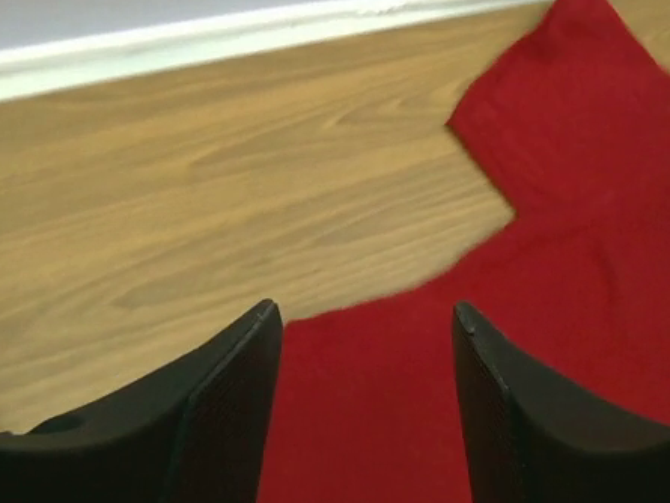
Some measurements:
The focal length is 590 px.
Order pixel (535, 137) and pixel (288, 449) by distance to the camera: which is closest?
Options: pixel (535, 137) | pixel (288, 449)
pixel (288, 449)
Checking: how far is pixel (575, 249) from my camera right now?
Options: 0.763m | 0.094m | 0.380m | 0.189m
0.380m
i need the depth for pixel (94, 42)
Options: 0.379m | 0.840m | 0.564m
0.379m
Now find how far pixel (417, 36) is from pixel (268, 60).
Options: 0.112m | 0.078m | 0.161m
0.112m
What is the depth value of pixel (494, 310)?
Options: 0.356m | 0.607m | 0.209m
0.356m
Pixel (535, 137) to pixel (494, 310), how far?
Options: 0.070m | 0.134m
0.134m
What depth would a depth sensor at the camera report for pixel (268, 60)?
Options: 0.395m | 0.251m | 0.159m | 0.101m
0.395m
